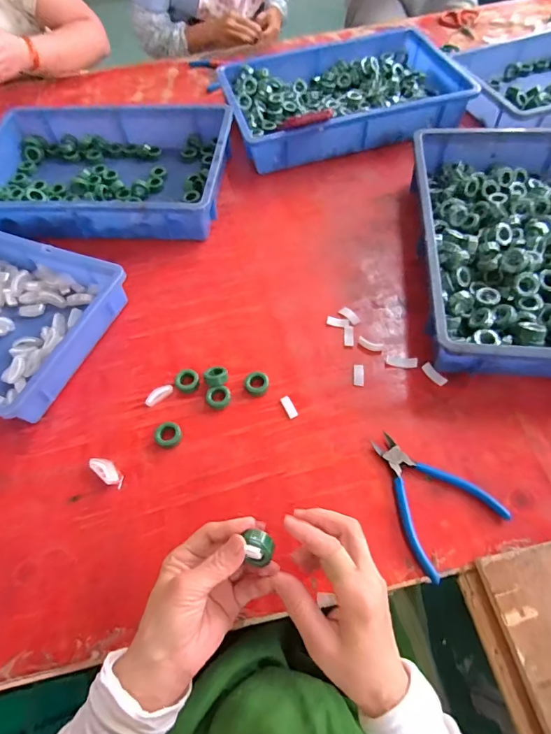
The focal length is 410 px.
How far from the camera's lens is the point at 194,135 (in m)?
0.80

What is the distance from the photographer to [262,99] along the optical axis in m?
0.83

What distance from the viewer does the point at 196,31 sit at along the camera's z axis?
44.44 inches

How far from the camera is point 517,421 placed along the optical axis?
48.8cm

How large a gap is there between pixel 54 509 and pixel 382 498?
36.7cm

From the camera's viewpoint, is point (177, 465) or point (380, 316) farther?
point (380, 316)

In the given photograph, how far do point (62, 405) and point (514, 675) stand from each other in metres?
0.57

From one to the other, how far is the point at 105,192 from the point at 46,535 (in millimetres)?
572

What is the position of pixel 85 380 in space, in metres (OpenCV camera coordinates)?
(-0.254, 0.018, 0.553)

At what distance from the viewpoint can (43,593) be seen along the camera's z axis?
429mm

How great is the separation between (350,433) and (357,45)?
0.84 meters

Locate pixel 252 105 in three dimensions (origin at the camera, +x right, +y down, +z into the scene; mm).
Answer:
(-46, -517, 818)

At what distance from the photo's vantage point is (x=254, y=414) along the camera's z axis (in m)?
0.52

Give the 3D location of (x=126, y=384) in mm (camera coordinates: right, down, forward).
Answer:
(-195, 22, 542)

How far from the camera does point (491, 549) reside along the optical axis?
42.4cm

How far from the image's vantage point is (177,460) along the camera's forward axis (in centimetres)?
48.5

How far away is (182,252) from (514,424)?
0.53m

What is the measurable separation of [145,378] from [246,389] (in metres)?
0.14

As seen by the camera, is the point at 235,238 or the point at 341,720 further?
the point at 235,238

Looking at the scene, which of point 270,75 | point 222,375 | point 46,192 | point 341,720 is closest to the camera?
point 341,720

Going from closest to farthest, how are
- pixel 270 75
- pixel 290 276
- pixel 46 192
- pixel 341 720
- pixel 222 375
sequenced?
pixel 341 720, pixel 222 375, pixel 290 276, pixel 46 192, pixel 270 75

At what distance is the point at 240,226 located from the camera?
2.244ft

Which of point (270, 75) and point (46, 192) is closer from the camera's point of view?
point (46, 192)
